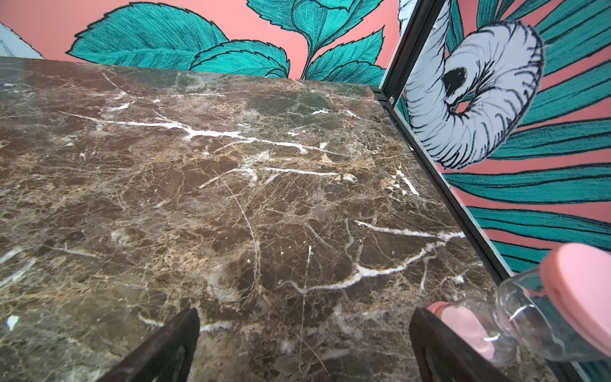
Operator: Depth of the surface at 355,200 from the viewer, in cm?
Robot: 22.9
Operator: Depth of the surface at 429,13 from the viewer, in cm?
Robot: 34.9
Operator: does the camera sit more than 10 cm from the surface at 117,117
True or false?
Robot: True
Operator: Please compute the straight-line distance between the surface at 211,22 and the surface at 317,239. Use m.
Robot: 0.354
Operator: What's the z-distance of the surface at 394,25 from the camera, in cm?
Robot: 37.3
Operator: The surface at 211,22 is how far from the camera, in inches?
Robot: 13.0
